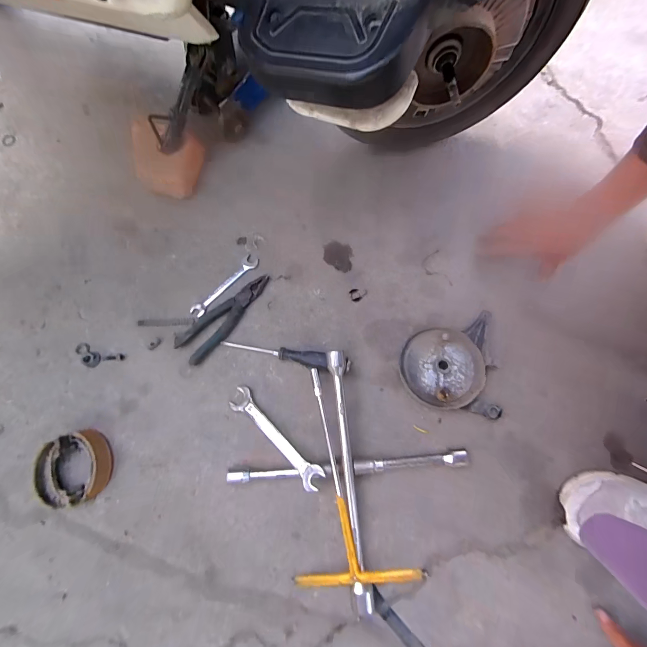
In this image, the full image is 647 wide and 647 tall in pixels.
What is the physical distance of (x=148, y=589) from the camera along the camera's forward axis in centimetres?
44.1

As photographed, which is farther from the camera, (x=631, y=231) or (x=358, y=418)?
(x=631, y=231)

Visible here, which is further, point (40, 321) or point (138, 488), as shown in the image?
point (40, 321)

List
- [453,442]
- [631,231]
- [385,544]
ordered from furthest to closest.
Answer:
[631,231] > [453,442] > [385,544]

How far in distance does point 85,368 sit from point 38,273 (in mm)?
203

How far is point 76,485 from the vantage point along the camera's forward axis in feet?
1.536

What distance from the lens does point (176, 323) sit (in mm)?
537

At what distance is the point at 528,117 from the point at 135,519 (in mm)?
971

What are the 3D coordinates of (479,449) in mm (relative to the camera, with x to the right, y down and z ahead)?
(237, 191, 478)

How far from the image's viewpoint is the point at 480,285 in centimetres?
54.6

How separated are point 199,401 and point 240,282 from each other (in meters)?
0.211

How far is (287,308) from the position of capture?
545mm

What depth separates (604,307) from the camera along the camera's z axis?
20.83 inches

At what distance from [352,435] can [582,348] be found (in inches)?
15.84

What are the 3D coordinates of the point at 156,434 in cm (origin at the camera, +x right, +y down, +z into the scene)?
(-26.3, 17.5, 49.5)

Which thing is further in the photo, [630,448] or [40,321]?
[40,321]

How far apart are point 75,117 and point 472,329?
0.877m

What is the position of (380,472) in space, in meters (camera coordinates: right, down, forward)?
(0.083, 0.216, 0.456)

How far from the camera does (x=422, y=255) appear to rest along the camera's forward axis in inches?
22.17

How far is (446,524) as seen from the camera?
1.487 feet

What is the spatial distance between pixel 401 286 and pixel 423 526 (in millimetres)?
370

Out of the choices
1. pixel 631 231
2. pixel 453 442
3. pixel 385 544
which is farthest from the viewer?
pixel 631 231

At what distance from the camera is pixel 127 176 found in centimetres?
61.7
